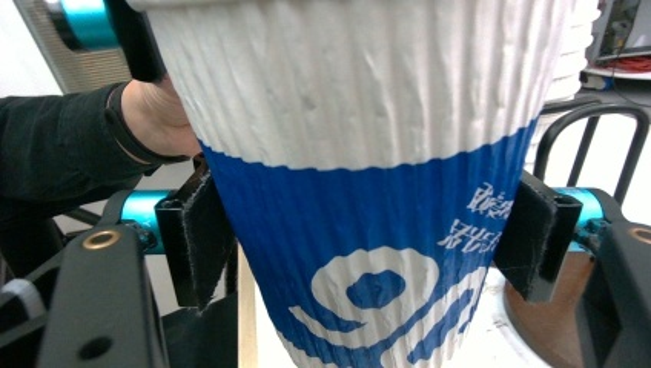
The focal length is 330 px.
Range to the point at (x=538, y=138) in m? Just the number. 0.224
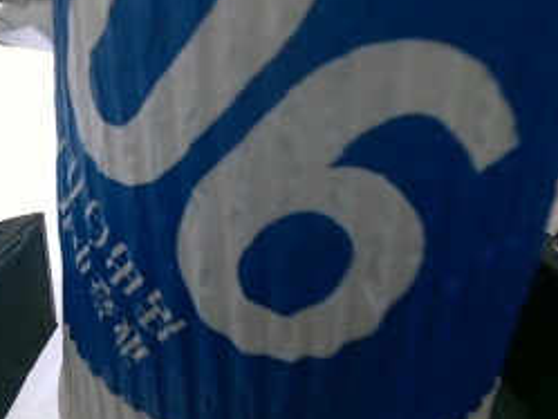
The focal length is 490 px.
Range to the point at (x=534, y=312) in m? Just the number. 0.085
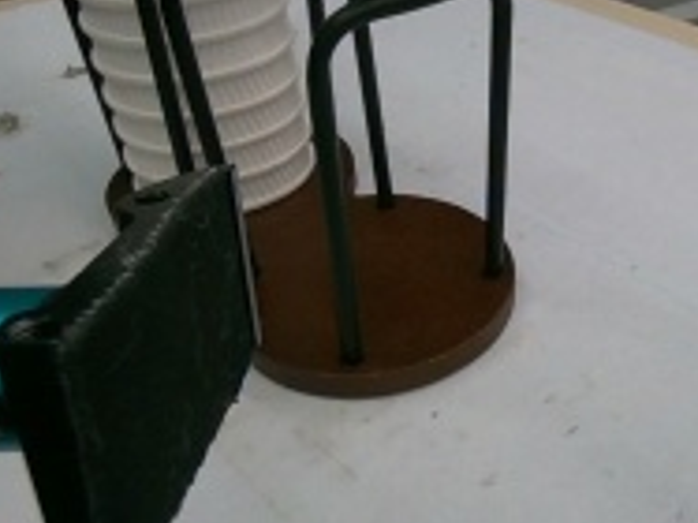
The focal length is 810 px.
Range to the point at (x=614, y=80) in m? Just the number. 0.437
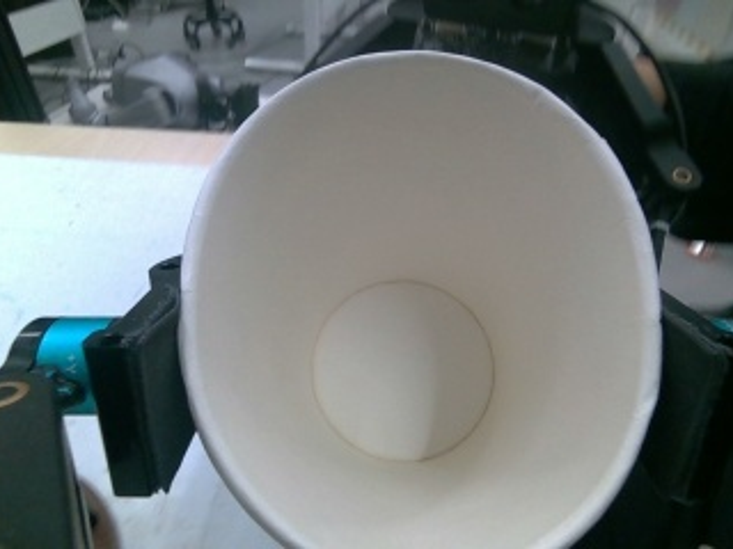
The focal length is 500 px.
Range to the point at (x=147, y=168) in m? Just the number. 0.467
